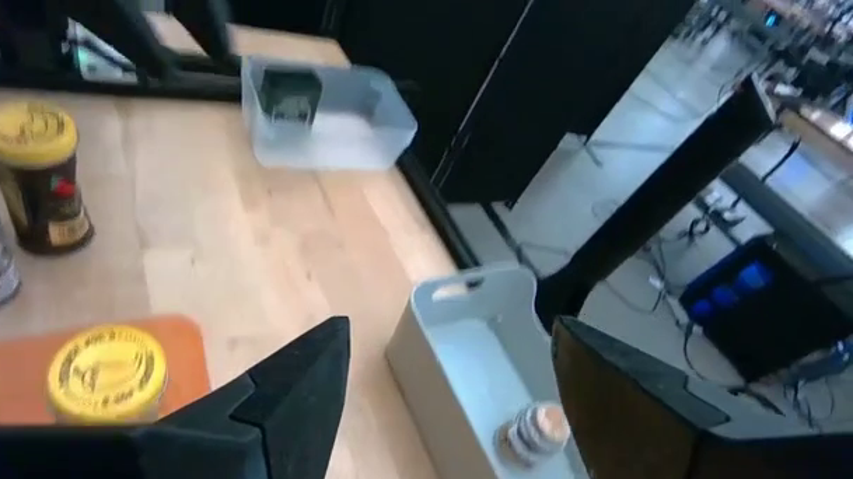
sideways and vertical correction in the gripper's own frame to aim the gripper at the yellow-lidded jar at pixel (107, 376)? Move 150 mm to the left and 70 mm down.
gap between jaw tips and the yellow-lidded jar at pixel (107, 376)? I'd put it at 184 mm.
